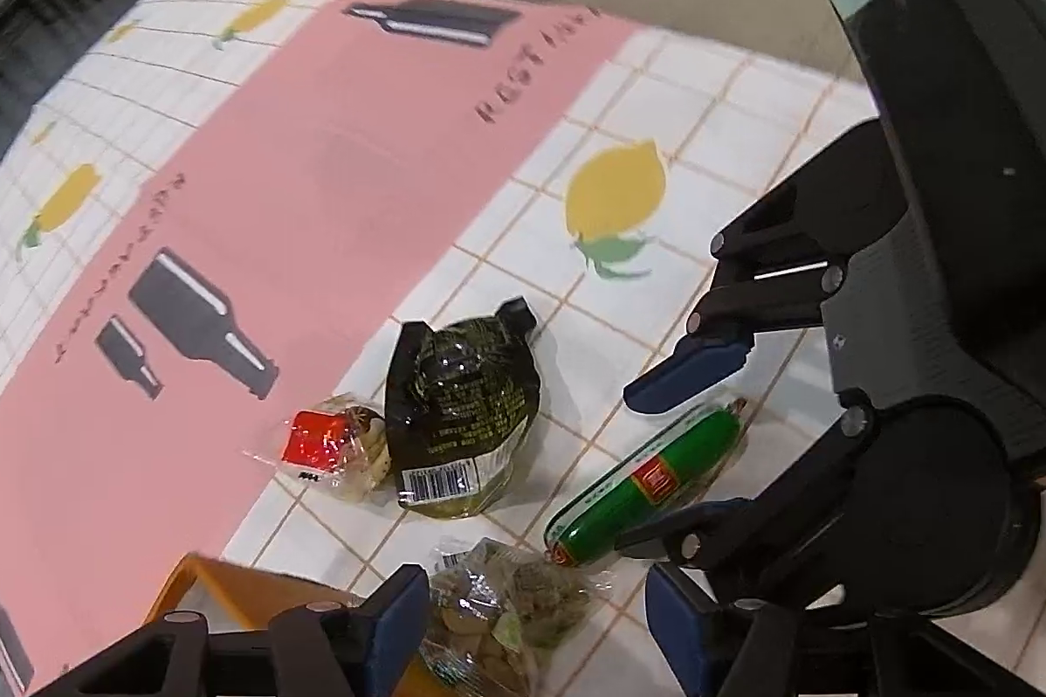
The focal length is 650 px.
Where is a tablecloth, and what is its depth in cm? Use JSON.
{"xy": [325, 189], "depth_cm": 35.3}
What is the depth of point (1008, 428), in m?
0.10
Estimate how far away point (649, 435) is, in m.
0.26
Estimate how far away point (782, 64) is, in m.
0.31
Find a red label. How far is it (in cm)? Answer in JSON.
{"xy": [332, 446], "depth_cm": 23.9}
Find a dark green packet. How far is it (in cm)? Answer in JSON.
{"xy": [459, 410], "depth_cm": 25.6}
